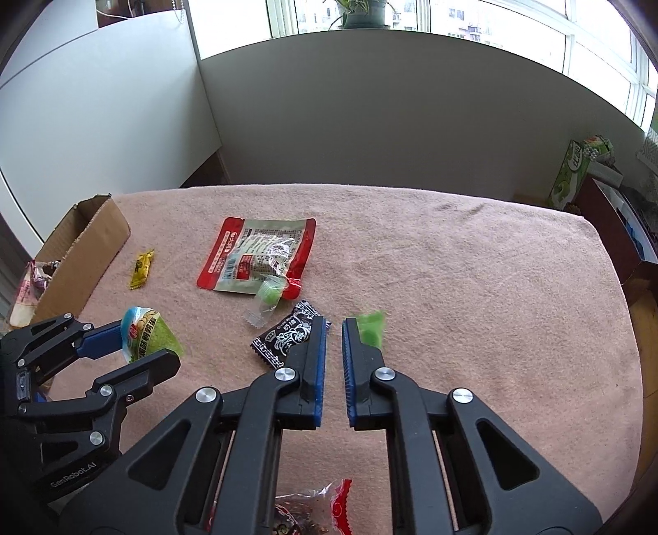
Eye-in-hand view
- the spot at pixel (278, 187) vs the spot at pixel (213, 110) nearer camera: the spot at pixel (278, 187)
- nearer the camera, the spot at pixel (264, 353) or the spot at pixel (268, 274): the spot at pixel (264, 353)
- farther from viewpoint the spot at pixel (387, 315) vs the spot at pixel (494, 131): the spot at pixel (494, 131)
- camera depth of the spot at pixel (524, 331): 14.3 centimeters
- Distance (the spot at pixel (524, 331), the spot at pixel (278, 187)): 28.6 centimeters
